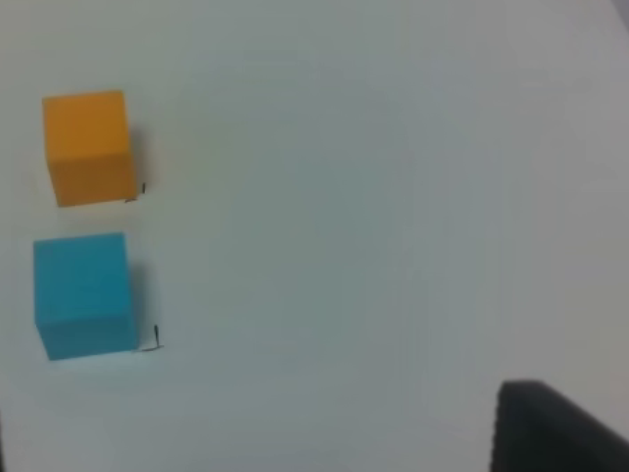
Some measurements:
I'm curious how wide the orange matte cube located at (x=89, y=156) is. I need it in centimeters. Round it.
Probably around 4 cm.

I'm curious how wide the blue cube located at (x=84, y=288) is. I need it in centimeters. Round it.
roughly 4 cm

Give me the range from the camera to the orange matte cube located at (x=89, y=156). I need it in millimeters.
Somewhere near 402 mm.

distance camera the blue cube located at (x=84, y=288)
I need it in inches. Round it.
Estimated at 14 in.

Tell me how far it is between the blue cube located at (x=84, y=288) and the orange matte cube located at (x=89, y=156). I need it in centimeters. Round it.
I'd say 7 cm.

